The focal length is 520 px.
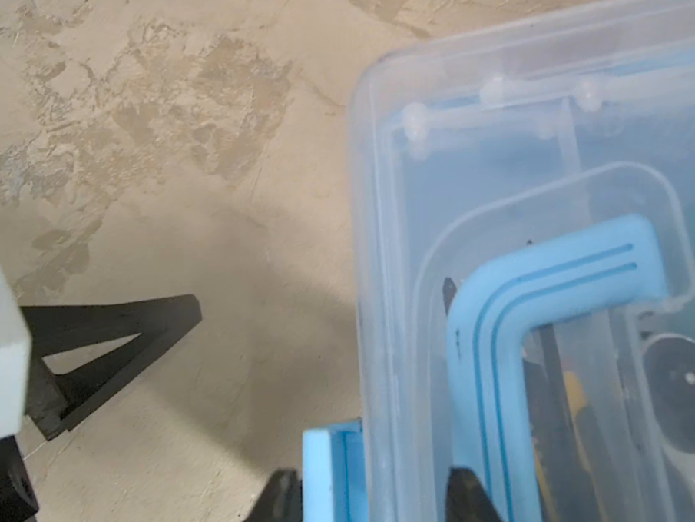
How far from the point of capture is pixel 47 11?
39.0cm

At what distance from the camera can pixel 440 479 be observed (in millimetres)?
173

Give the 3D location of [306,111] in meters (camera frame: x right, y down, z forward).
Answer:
(-0.024, -0.084, 0.303)

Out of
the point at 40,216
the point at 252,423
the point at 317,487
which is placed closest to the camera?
the point at 317,487

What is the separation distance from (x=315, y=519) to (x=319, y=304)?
0.125 m

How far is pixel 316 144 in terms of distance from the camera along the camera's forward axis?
0.973ft

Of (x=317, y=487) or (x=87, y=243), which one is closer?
(x=317, y=487)

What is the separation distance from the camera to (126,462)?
0.968ft

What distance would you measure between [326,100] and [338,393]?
0.154 m

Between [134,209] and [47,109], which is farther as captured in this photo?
[47,109]

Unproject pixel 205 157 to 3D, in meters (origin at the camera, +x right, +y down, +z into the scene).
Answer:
(-0.086, -0.060, 0.319)

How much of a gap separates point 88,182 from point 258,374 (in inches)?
6.73

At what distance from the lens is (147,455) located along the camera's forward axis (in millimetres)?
292

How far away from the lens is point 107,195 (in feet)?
1.103

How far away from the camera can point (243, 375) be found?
0.284m

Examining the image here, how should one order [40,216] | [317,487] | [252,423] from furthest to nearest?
[40,216], [252,423], [317,487]

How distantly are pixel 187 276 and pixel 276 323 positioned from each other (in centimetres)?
6.3

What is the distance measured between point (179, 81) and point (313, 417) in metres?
0.217

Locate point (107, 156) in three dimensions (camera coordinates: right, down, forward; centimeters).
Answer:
(-15.6, -6.5, 34.3)

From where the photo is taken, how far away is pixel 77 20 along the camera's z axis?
379mm

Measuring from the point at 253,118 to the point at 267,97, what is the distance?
0.59 inches

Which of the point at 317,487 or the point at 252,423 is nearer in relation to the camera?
the point at 317,487

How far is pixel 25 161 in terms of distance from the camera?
364 mm
